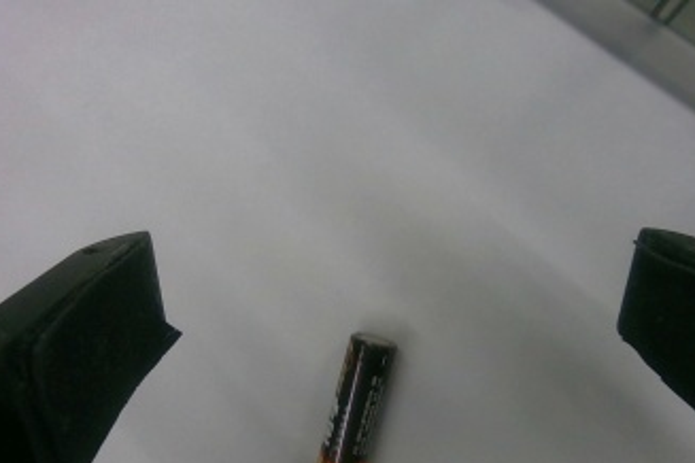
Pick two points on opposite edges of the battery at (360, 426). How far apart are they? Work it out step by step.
Physical size ≈ 1.3 cm
Opposite edges: (332, 419), (378, 431)
Size in the image = sqrt((378 - 332)^2 + (431 - 419)^2) = 48 px
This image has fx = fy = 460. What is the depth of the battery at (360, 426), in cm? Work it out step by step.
Distance = focal length * physical size / size in the image = 460 * 1.3 / 48 = 12.5 cm
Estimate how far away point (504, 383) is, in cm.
13.3
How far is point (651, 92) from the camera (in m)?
0.127
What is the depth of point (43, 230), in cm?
16.5
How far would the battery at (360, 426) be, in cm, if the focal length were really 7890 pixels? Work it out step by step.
Distance = focal length * physical size / size in the image = 7890 * 1.3 / 48 = 213.7 cm
